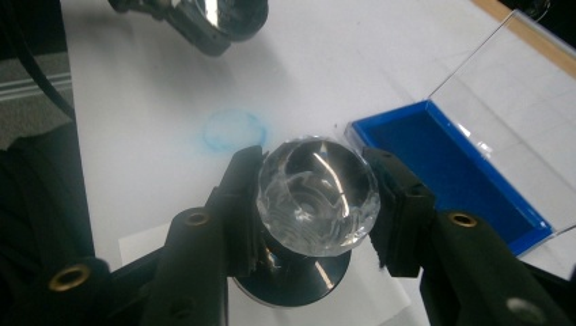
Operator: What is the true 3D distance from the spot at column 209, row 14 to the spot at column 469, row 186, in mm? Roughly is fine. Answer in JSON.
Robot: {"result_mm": 217}
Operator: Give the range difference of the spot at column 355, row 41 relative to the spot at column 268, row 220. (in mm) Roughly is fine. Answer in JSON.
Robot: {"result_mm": 235}
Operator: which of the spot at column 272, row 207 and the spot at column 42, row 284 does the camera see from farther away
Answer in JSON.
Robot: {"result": "spot at column 272, row 207"}
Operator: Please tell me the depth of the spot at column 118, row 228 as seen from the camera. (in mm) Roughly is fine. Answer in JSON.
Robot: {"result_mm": 177}
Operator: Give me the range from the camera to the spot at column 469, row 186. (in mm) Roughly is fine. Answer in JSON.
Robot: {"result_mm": 213}
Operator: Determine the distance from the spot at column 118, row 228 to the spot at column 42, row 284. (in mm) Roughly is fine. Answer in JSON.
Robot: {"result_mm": 135}
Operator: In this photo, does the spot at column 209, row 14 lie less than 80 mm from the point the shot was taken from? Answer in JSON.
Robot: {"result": false}
